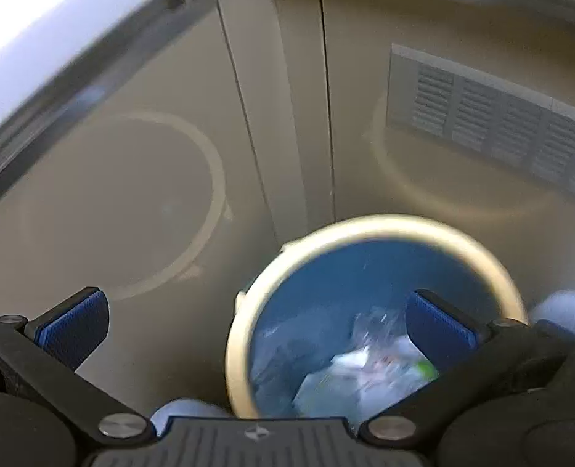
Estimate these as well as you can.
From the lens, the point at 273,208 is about 21 inches away.
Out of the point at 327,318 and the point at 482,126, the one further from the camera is the point at 327,318.
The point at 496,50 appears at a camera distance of 11 inches.
